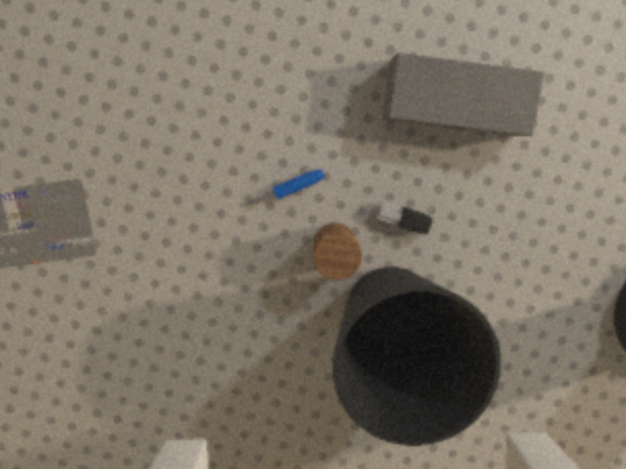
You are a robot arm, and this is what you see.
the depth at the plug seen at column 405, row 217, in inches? Somewhere near 15.6 in.
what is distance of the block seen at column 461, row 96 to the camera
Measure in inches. About 14.3 in.
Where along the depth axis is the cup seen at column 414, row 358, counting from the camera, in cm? Roughly 40.4 cm from the viewpoint.
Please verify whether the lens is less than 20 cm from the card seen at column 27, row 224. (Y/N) N.
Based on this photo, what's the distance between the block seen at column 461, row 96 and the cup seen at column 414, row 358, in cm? My estimate is 17.7 cm.
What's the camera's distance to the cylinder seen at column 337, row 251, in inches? Somewhere near 14.6 in.
